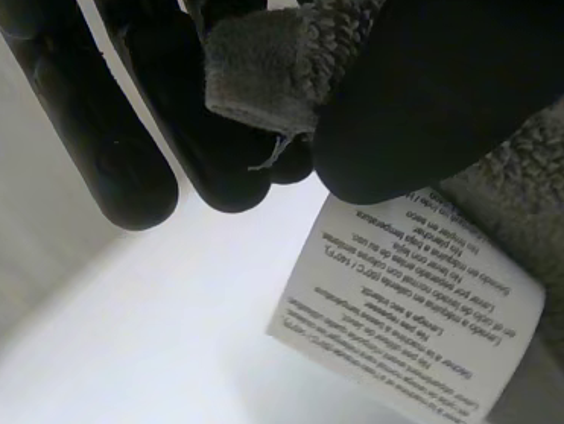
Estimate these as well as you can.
[request] Depth ordering question: the surface at (58, 175) in front of the surface at (72, 354) relative to the camera?
[reply] No
[request] Estimate the distance from the camera to the surface at (298, 377). Use centimeters. Just the number.
[reply] 32.2
[request] I want to know how far the surface at (41, 201) is from the camera. Use centimeters. Just the number.
[reply] 60.5
